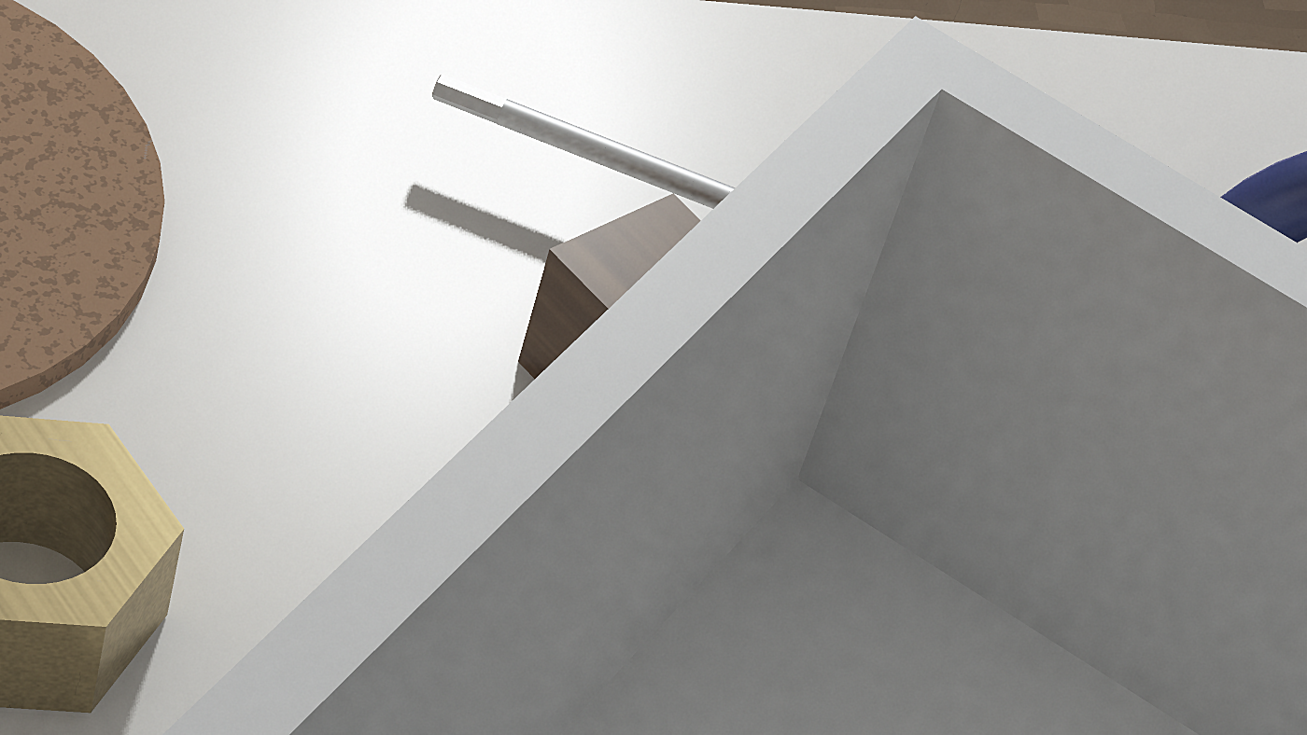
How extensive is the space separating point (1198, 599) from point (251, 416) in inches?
4.92

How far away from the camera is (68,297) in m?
0.499

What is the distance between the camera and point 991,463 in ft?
1.590

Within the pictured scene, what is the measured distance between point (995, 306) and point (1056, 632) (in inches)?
1.98

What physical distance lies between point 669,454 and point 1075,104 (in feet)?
0.523

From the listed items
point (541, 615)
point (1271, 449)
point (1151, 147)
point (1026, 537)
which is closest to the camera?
point (541, 615)

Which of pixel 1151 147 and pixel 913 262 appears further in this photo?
pixel 1151 147

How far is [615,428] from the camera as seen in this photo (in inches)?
16.18

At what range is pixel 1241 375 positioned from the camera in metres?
0.454

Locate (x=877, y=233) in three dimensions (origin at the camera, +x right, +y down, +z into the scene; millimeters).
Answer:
(28, -17, 468)

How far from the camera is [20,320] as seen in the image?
19.44 inches

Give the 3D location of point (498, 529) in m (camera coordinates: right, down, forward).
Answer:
(-0.016, 0.017, 0.392)

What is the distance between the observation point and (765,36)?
1.874 feet

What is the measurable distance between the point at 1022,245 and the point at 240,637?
10.8 cm

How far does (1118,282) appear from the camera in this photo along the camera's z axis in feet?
1.497

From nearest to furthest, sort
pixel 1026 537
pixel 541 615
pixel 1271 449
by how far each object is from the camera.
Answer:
pixel 541 615 < pixel 1271 449 < pixel 1026 537

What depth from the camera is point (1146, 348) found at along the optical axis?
46.0 cm

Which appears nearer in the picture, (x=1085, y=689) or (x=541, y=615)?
(x=541, y=615)

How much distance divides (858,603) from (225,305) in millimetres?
94

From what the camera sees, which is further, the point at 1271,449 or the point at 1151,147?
the point at 1151,147

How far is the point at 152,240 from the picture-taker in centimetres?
50.9

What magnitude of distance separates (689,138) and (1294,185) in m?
0.120

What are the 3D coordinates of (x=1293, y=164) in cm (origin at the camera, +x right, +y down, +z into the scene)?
(7.7, -2.5, 45.8)
